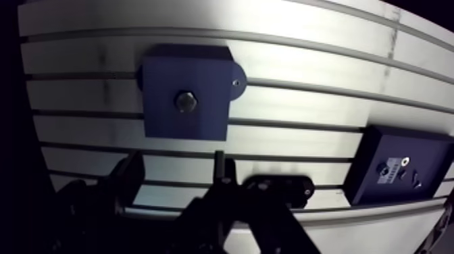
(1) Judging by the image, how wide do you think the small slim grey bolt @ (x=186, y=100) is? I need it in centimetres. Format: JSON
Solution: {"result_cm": 1.8}
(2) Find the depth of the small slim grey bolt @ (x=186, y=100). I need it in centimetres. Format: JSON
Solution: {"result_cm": 21.1}
